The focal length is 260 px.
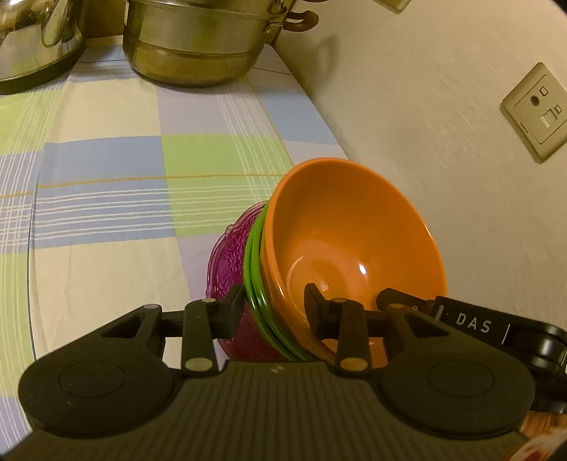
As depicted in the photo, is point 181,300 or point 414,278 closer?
point 414,278

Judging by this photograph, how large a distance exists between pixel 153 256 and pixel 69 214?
4.33 inches

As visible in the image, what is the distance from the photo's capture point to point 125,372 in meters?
0.051

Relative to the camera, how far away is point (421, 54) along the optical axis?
27.9 centimetres

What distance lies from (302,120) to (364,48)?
0.587 ft

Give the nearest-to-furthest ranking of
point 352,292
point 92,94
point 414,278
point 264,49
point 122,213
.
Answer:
point 414,278, point 352,292, point 122,213, point 92,94, point 264,49

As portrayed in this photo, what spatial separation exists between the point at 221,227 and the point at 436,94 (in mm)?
330

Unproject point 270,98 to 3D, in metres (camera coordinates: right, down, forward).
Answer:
(-0.012, -0.229, 0.443)

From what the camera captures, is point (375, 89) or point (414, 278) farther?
point (375, 89)

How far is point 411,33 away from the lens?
0.914 feet

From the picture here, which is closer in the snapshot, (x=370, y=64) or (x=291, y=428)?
(x=291, y=428)

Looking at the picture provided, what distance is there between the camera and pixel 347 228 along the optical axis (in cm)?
21.4

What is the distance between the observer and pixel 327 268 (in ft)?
0.702

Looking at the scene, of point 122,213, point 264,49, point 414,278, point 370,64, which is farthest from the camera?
point 264,49

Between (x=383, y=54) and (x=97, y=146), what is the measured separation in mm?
441

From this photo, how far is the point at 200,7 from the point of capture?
253 mm

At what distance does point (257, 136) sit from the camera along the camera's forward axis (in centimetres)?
37.6

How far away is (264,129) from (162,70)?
7.48 inches

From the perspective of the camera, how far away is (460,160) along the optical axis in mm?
269

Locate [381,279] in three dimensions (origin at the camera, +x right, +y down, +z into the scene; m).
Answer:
(0.090, 0.048, 0.210)

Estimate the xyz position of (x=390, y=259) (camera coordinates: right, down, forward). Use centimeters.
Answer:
(9.6, 3.0, 20.7)

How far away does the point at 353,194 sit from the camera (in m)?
0.200

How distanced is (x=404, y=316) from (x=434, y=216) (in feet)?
0.947
